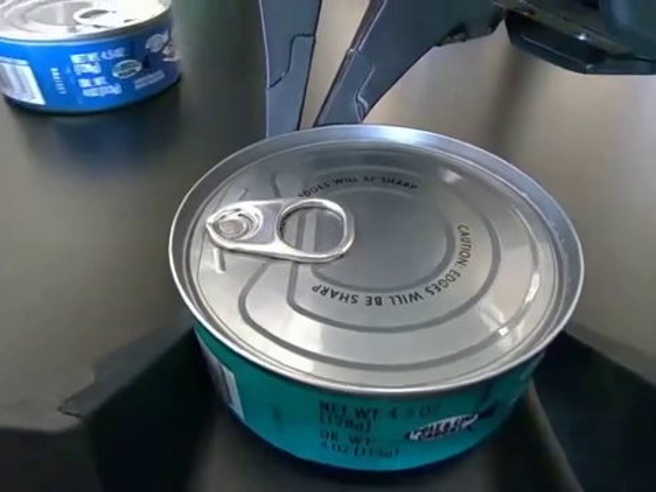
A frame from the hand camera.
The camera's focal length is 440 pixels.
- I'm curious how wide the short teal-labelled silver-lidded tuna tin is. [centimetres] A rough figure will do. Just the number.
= 8
